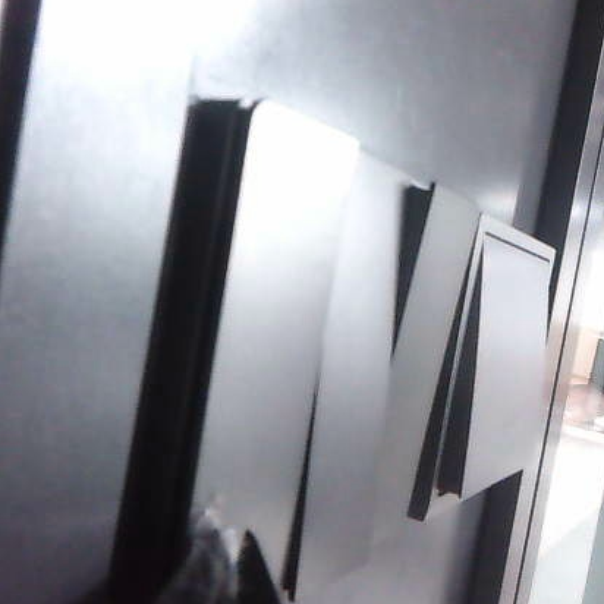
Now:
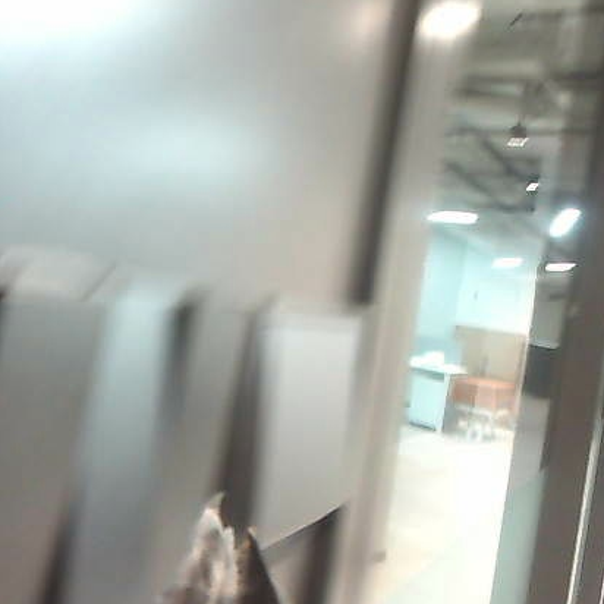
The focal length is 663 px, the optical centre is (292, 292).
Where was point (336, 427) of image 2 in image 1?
[531, 374]
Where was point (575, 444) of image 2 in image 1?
out of view
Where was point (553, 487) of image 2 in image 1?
out of view
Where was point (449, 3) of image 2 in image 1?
out of view
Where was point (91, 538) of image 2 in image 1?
[326, 457]
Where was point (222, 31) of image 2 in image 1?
out of view
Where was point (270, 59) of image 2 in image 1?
out of view
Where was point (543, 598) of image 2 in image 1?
out of view
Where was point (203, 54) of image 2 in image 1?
out of view
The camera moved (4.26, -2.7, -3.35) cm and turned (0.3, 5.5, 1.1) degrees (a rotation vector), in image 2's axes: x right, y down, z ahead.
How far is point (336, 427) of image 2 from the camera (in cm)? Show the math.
Same point in image 1: (531, 374)
Lens distortion: small
Corrected for the turn = (531, 374) rotated by (-0.3, -5.5, -1.1) degrees = (463, 371)
Parallax in x = 463 - 336 = 127 px
Pixels from centre = 463 - 292 = 171 px
Depth = (focal length · move right - pixels from centre · move ahead) / parallax = (663 · 4.26 - 171 · (-3.35)) / 127 = (2824.38 - (-572.85)) / 127 = 3397.23 / 127 = 26.7 cm
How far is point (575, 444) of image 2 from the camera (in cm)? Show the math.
Same point in image 1: out of view, so can't triangulate
Estimated depth ≈ 139.4 cm
